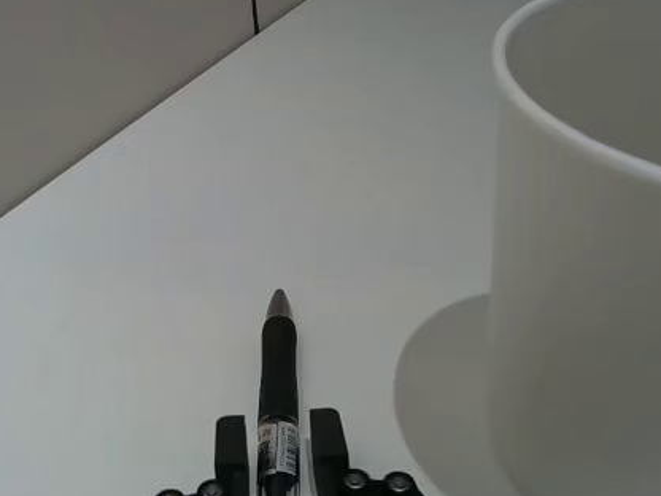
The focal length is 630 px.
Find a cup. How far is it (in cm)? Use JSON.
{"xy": [625, 380], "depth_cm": 10.4}
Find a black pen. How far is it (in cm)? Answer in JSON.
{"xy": [278, 380], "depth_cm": 18.7}
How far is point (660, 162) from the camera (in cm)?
14.4
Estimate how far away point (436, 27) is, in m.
0.407
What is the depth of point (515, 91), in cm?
9.7
